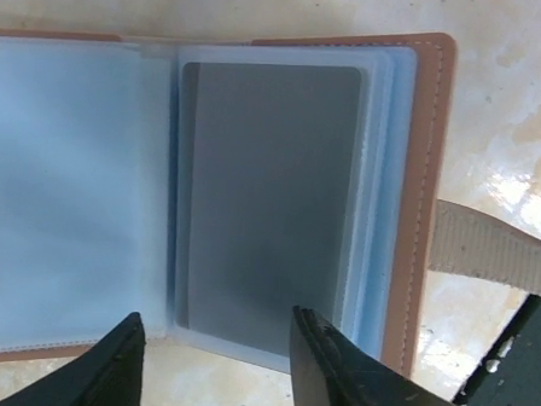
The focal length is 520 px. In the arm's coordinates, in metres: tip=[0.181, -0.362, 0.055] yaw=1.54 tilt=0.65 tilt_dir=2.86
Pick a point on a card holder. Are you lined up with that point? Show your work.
Card holder: pixel (168, 179)
Where the gripper would land if it went straight down: (213, 299)
Error right in the image ≈ -0.013 m
Error up in the image ≈ 0.038 m
Image right, in the arm's axes = (cos(yaw), sin(yaw)) = (cos(1.54), sin(1.54)) = (0.031, 1.000)
Image up, in the arm's axes = (-sin(yaw), cos(yaw)) = (-1.000, 0.031)
Move = error right · image right + error up · image up = -0.013 · (0.031, 1.000) + 0.038 · (-1.000, 0.031) = (-0.038, -0.012) m
Goal = tip + move = (0.181, -0.362) + (-0.038, -0.012) = (0.143, -0.374) m
Distance to move = √((-0.038)² + (-0.012)²) = 0.040 m
Lined up (within 0.02 m)? 0.040 ≥ 0.02, so no
